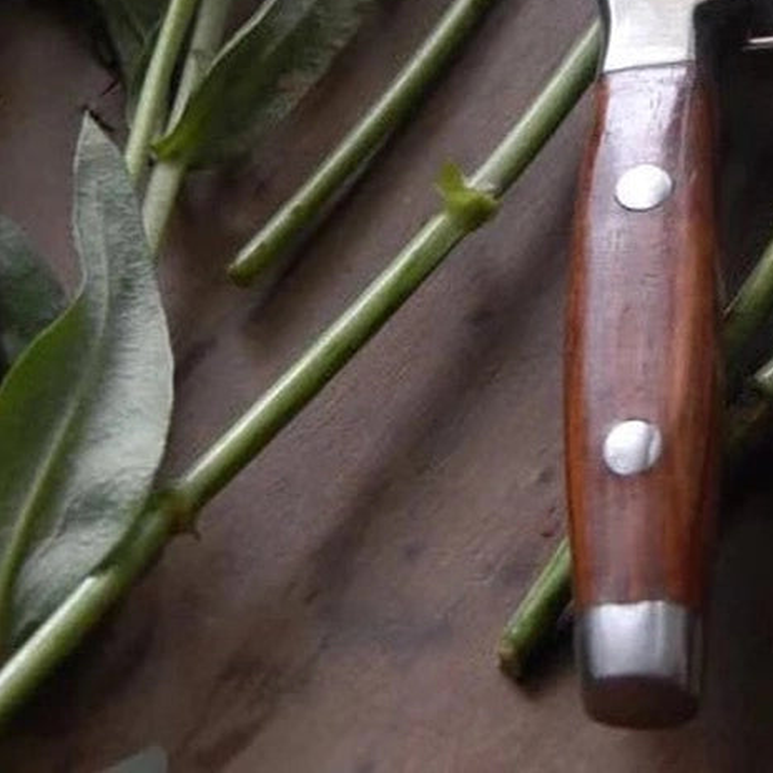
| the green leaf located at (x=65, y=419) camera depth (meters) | 0.493 |
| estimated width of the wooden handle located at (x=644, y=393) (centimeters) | 1.9 |
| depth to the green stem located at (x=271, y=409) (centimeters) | 51.0 |
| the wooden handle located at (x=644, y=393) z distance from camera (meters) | 0.470 |
